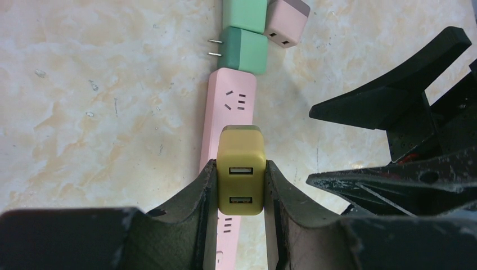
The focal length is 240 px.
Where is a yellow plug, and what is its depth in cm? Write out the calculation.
Location: (241, 154)
Edges: (217, 170), (264, 170)
Size in pixels = 264 - 217 = 47 px
Actual size ≈ 2.4 cm
Distance from the camera = focal length × actual size / size in pixels = 240 × 2.4 / 47 = 12.3 cm
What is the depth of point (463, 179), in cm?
12.8
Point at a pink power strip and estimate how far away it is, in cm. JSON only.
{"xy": [232, 84], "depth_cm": 23.7}
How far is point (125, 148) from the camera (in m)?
0.23
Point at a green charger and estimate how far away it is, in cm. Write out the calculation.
Location: (242, 47)
Edges: (219, 47), (266, 54)
Size in pixels = √((266 - 219)² + (54 - 47)²) = 48 px
Actual size ≈ 4.9 cm
Distance from the camera = focal length × actual size / size in pixels = 240 × 4.9 / 48 = 24.5 cm
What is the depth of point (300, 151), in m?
0.31
